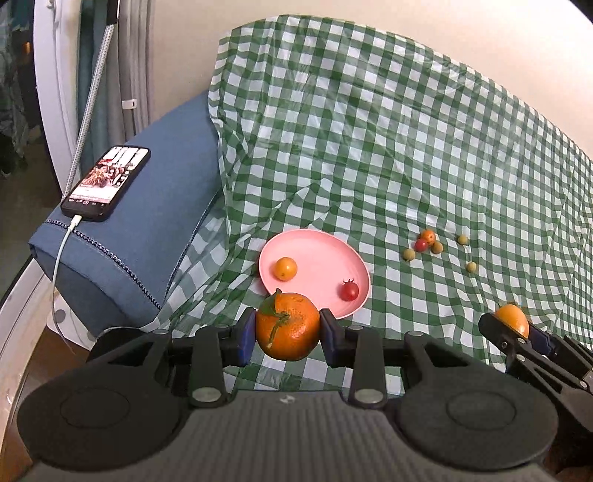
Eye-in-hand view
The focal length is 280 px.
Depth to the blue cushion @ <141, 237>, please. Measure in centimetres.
30.4 centimetres
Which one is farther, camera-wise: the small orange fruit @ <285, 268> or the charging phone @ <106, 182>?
The small orange fruit
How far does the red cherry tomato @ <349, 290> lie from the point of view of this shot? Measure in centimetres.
45.4 centimetres
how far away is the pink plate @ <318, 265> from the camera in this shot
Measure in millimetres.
505 millimetres
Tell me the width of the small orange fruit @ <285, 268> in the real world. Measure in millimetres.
38 millimetres
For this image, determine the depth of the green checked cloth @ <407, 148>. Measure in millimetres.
673 millimetres
